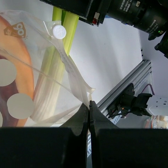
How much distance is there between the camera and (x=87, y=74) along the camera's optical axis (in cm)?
46.4

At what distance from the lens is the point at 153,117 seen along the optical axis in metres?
0.862

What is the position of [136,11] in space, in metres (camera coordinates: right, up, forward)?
(0.081, 0.110, 0.204)

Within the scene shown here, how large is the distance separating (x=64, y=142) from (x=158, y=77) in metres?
0.868

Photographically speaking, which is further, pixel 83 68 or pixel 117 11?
pixel 83 68

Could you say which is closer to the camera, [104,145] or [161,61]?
[104,145]

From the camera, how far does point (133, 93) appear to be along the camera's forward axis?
667 millimetres

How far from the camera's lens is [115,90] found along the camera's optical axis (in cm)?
59.2

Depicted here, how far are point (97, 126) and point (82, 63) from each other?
0.378m

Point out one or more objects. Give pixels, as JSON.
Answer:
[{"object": "zipper strip", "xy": [68, 66]}]

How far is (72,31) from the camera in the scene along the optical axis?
0.687 feet

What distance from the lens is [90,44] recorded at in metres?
0.451

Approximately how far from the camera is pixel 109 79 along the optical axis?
0.549 m

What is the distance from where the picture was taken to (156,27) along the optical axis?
8.38 inches

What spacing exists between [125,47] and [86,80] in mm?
252

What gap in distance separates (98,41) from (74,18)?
10.89 inches

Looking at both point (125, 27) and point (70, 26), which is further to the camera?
point (125, 27)

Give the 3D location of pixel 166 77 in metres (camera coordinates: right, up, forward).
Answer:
(0.468, 0.035, 0.741)
